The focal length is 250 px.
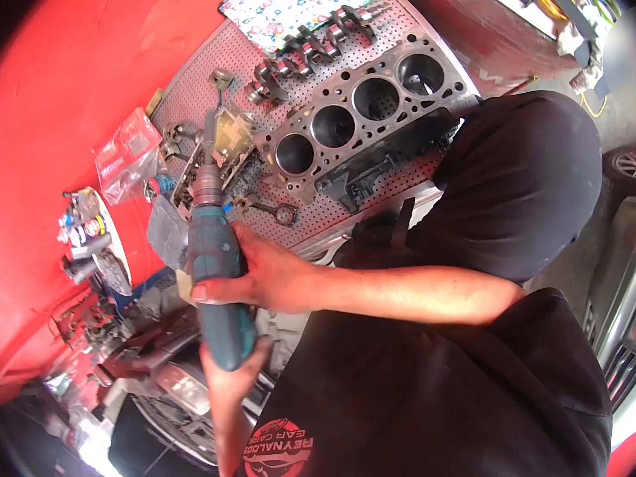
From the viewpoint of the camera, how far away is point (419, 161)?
1.803 feet

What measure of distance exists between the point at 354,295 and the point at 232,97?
721 millimetres

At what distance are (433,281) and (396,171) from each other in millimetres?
439

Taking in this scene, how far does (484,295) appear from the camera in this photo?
0.665ft

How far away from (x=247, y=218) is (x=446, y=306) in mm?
704

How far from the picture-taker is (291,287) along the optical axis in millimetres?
214

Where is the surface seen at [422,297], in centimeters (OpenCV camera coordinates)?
(10.1, 5.7, 21.7)

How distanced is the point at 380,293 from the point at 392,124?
0.251 meters

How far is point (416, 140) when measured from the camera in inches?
19.62

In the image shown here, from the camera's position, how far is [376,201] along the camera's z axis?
2.085 feet

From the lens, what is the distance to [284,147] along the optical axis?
445 millimetres

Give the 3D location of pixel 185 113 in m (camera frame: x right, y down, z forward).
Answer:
(-0.483, -0.450, 0.701)

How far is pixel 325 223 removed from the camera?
710 mm

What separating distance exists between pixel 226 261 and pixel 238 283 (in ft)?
0.099

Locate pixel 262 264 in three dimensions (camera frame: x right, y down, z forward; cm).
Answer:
(-5.1, 2.4, 22.1)

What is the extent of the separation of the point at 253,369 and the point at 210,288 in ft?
0.451

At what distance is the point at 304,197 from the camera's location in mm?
425

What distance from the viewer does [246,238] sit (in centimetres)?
24.2
